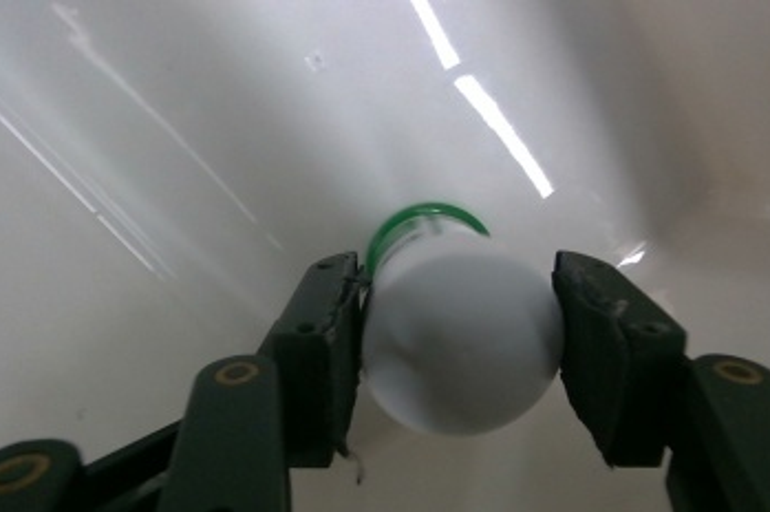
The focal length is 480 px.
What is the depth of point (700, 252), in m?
0.15
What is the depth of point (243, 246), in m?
0.14
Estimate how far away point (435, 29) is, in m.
0.13
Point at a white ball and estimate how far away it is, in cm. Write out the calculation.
Position in the image: (460, 336)
Edges: (462, 235), (462, 433)
Apparent span = 433 - 235 = 198 px
True span ≈ 3.6 cm
Depth = focal length * true span / apparent span = 480 * 3.6 / 198 = 8.7 cm
